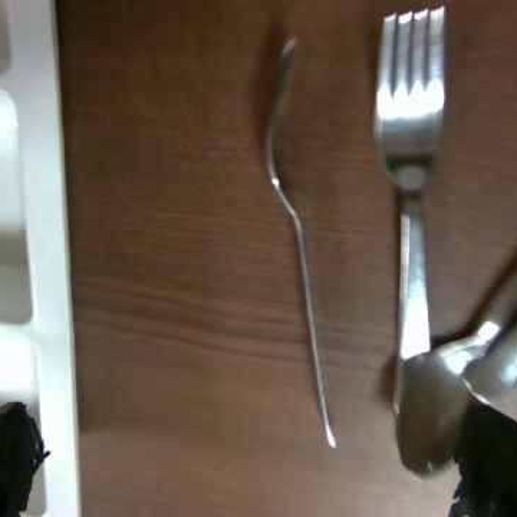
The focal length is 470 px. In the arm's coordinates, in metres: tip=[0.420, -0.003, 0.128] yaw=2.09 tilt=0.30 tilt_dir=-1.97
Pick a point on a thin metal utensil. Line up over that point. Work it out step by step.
Thin metal utensil: at (292, 43)
Spot straight below the gripper: (297, 276)
Gap right in the image ≈ -0.005 m
Gap up in the image ≈ 0.106 m
Image right, in the arm's axes = (cos(yaw), sin(yaw)) = (cos(2.09), sin(2.09)) = (-0.496, 0.868)
Image up, in the arm's axes = (-sin(yaw), cos(yaw)) = (-0.868, -0.496)
Move = gap right × image right + gap up × image up = -0.005 × (-0.496, 0.868) + 0.106 × (-0.868, -0.496) = (-0.090, -0.057) m
Goal = tip + move = (0.420, -0.003) + (-0.090, -0.057) = (0.330, -0.060) m
Distance to move = √((-0.090)² + (-0.057)²) = 0.107 m
Lined up before the move (within 0.02 m)? 0.107 ≥ 0.02, so no
